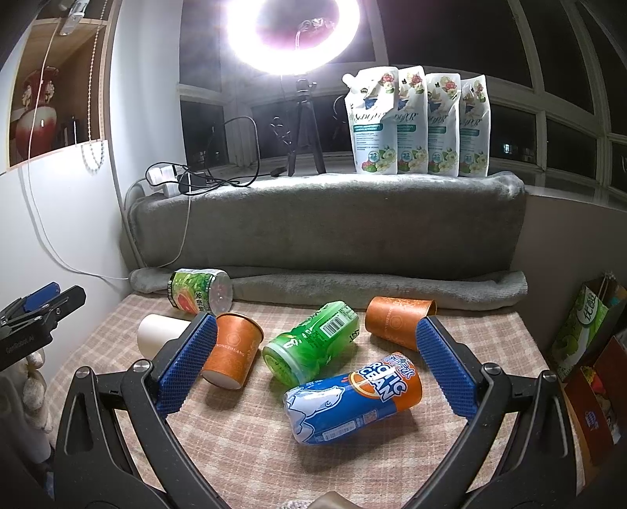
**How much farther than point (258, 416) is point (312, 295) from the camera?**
6.8 inches.

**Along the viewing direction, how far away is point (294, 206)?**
15.1 inches.

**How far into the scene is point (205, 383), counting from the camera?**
10.3 inches.

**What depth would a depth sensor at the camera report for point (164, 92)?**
21.7 inches.

